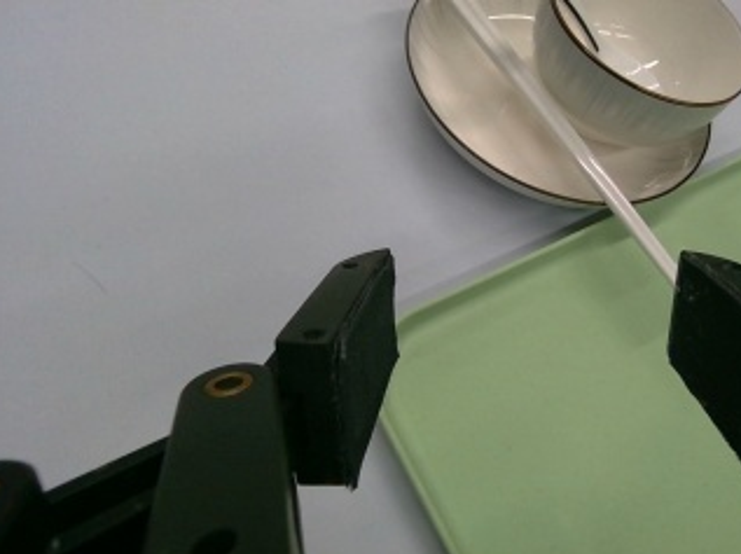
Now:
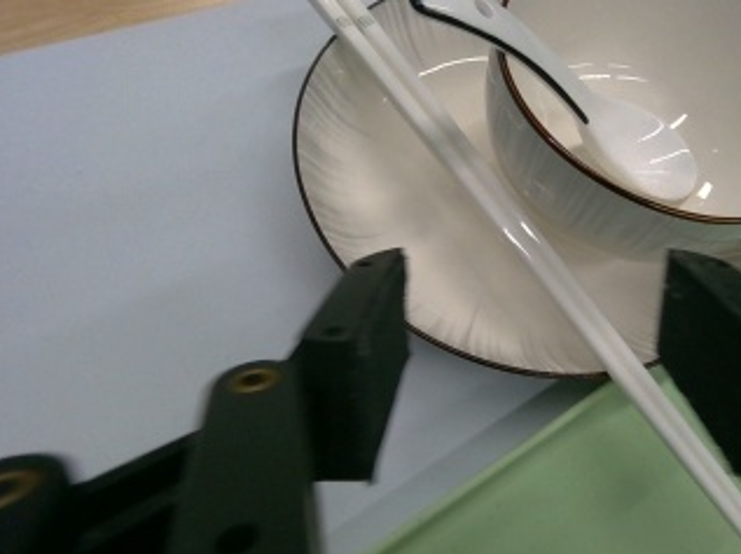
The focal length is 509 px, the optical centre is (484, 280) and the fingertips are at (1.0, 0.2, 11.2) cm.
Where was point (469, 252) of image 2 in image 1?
[510, 137]
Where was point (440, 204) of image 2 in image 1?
[491, 106]
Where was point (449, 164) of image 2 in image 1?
[507, 71]
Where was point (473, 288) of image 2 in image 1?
[513, 160]
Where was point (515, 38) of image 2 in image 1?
out of view
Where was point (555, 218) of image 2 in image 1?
[575, 108]
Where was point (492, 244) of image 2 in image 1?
[526, 130]
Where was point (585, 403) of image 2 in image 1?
[586, 230]
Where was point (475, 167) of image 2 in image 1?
[524, 74]
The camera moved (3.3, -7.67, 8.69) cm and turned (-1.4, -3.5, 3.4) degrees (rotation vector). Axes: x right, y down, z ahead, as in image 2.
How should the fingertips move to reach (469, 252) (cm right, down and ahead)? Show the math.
Same point in image 1: (510, 137)
Lens distortion: small
Corrected for the turn = (510, 137) rotated by (1.4, 3.5, -3.4) degrees = (533, 121)
Parallax in y = 121 - 252 = -131 px
Pixels from centre = 121 - 280 = -159 px
Depth = (focal length * move down - pixels from centre * move ahead) / parallax = (509 * (-7.67) - (-159) * 8.69) / (-131) = (-3904.03 - (-1381.71)) / (-131) = -2522.32 / (-131) = 19.3 cm
Right of the camera = (x - centre x) * depth / focal length = (469 - 484) * 19.3 / 509 = -0.6 cm
Down from the camera = (y - centre y) * depth / focal length = (252 - 280) * 19.3 / 509 = -1.1 cm
From the fingertips = (right, down, depth) - fingertips = (-0.6, -1.1, 19.3) - (1.0, 0.2, 11.2) = (-1.6, -1.3, 8.1) cm
Between the fingers? no
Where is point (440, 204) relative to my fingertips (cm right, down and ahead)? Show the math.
Same point in image 1: (491, 106)
Lens distortion: small
Corrected for the turn = (491, 106) rotated by (1.4, 3.5, -3.4) degrees = (512, 91)
Parallax in y = 91 - 204 = -113 px
Pixels from centre = 91 - 280 = -189 px
Depth = (focal length * move down - pixels from centre * move ahead) / parallax = (509 * (-7.67) - (-189) * 8.69) / (-113) = (-3904.03 - (-1642.41)) / (-113) = -2261.62 / (-113) = 20.0 cm
Right of the camera = (x - centre x) * depth / focal length = (440 - 484) * 20.0 / 509 = -1.7 cm
Down from the camera = (y - centre y) * depth / focal length = (204 - 280) * 20.0 / 509 = -3.0 cm
From the fingertips = (right, down, depth) - fingertips = (-1.7, -3.0, 20.0) - (1.0, 0.2, 11.2) = (-2.7, -3.2, 8.8) cm
Between the fingers? no
